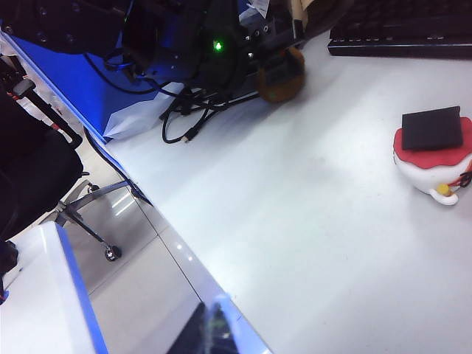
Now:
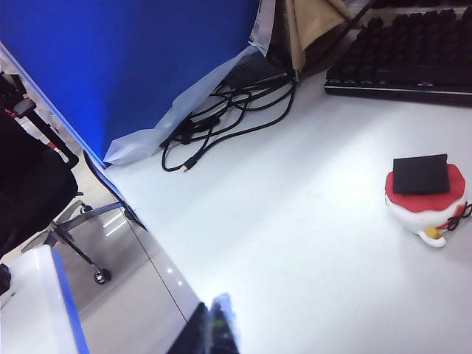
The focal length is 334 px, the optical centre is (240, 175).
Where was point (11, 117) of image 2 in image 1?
[12, 100]
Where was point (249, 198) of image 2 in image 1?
[252, 165]
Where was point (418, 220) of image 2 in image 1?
[429, 177]
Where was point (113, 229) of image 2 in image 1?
[122, 208]
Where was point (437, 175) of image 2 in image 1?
[449, 128]
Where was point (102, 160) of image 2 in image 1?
[102, 135]
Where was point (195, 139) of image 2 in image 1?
[195, 109]
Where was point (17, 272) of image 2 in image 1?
[23, 249]
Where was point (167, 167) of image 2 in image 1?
[167, 138]
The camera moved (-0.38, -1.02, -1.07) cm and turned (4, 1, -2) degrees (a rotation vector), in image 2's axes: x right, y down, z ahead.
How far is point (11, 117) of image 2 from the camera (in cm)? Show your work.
Same point in image 1: (12, 100)
Lens distortion: small
With the camera's turn undone = (12, 100) rotated by (-4, -1, 2) degrees = (9, 115)
Parallax in x = 9 − 11 = -2 px, too small to triangulate
Depth ≈ 127.6 cm
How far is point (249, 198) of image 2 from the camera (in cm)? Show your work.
Same point in image 1: (252, 165)
Lens distortion: small
With the camera's turn undone = (252, 165) rotated by (-4, -1, 2) degrees = (246, 189)
Parallax in y = 189 − 198 = -9 px, too small to triangulate
Depth ≈ 37.7 cm
